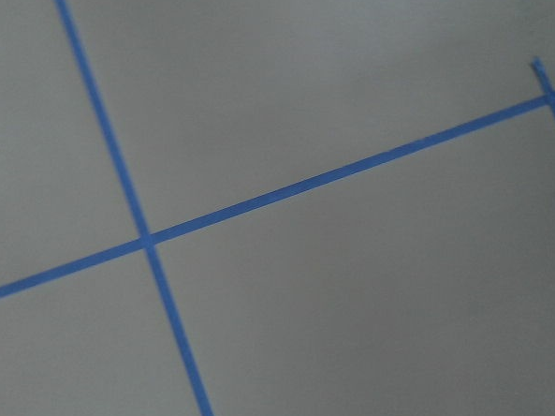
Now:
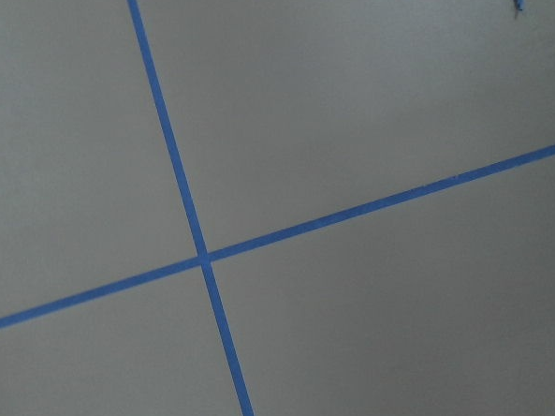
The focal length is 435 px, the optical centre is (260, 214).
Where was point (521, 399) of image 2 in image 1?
[517, 370]
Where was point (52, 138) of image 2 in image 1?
[14, 57]
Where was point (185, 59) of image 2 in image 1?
out of view
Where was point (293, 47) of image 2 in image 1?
out of view
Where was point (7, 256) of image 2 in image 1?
out of view
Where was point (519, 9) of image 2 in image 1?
out of view
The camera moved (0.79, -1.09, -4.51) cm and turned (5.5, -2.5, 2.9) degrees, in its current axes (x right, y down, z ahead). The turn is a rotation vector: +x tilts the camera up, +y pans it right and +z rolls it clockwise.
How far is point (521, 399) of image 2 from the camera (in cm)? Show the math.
In image 1: (517, 370)
Lens distortion: small
Corrected for the turn = (517, 370) rotated by (-5.5, 2.5, -2.9) degrees = (564, 409)
Parallax in x = 564 - 521 = 43 px
Pixels from centre = 564 - 260 = 304 px
Depth = (focal length · move right - pixels from centre · move ahead) / parallax = (435 · 0.79 - 304 · (-4.51)) / 43 = (343.65 - (-1371.04)) / 43 = 1714.69 / 43 = 39.9 cm
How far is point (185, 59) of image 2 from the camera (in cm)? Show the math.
In image 1: out of view, so can't triangulate
Depth by eye ≈ 46.4 cm
